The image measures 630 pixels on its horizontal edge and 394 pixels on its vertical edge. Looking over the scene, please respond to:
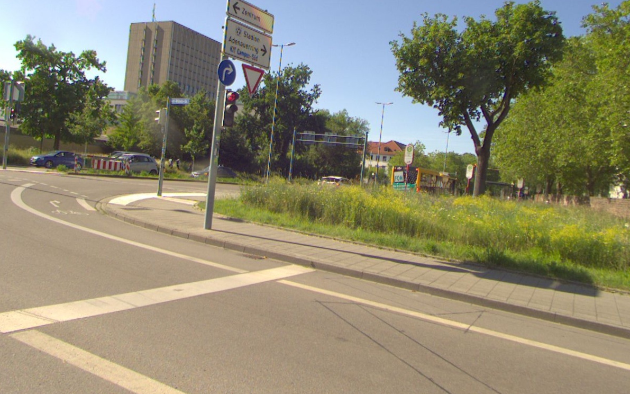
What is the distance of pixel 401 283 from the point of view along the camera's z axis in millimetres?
9047

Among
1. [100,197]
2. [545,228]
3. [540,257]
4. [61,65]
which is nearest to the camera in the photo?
[540,257]

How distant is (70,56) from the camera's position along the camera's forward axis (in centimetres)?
5337

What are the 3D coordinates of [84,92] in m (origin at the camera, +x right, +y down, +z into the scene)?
(-23.63, -10.27, 51.29)

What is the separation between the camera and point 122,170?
3173 centimetres

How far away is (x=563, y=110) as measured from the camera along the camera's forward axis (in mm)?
46515

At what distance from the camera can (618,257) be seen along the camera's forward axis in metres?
12.1

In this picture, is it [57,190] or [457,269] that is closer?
[457,269]

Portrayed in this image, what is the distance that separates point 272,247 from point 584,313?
5.55m

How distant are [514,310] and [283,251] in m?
4.25

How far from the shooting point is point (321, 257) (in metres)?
10.3

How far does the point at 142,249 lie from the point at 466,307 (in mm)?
5494

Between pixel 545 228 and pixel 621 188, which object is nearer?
pixel 545 228

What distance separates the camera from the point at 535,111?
54615 mm

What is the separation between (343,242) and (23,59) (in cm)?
4937

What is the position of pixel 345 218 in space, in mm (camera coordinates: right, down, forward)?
(811, 577, 14546)

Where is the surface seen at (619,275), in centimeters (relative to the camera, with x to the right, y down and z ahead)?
(609, 151, 1119)

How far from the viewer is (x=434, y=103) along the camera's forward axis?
26191 millimetres

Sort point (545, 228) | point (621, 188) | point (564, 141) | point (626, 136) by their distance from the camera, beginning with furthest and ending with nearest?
point (621, 188), point (564, 141), point (626, 136), point (545, 228)

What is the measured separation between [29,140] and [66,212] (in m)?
55.2

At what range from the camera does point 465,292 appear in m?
8.83

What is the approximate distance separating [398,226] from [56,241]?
27.6ft

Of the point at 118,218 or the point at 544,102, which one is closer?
the point at 118,218
